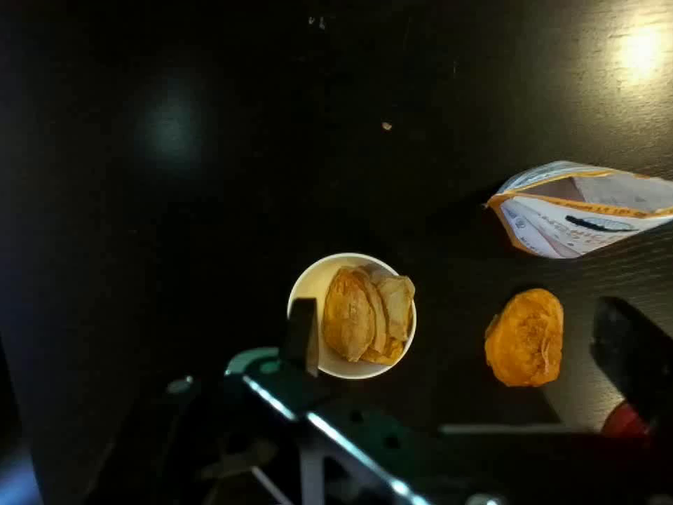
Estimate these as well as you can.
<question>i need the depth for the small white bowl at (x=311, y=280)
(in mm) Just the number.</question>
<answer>475</answer>
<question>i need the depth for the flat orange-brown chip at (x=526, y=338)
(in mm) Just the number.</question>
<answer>483</answer>
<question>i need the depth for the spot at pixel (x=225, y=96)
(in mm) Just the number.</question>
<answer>507</answer>
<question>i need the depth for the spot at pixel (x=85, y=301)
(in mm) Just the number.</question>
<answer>579</answer>
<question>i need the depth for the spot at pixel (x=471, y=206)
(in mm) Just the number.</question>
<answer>477</answer>
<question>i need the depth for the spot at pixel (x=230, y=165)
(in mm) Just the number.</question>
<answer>517</answer>
